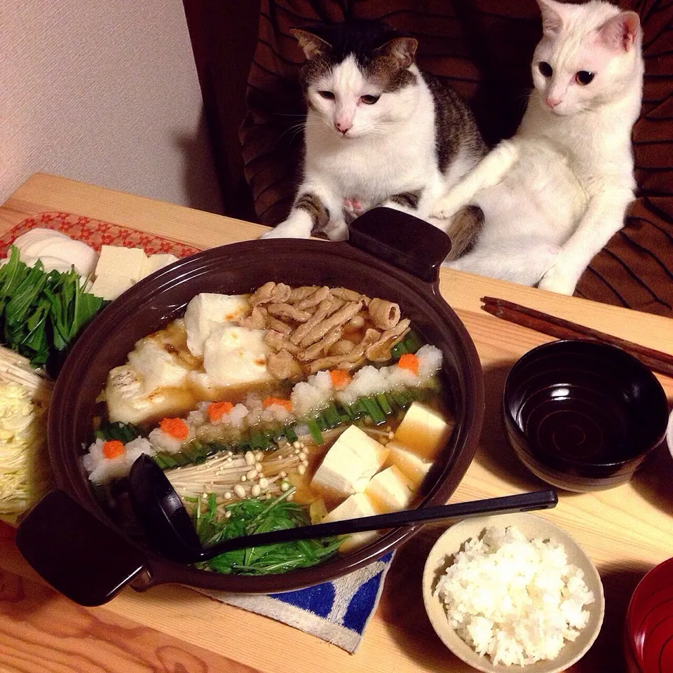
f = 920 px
So is the black ladle further from the camera than 72 cm, would you say?
Answer:
No
Give the depth of the tofu cube at (349,465) relative to the camera.
Answer:
About 61.2 cm
Compared with the point at (561,388), is the point at (663,15) farther from the camera?
Answer:
Yes
What is the depth value of the point at (226,444)?
Answer:
About 66.0 cm
What is the distance between the camera and the point at (324,419)?
Answer:
About 66.7 cm
Distance between the point at (226,444) and the black ladle at (188,545) please
Answer:
About 10.9 cm
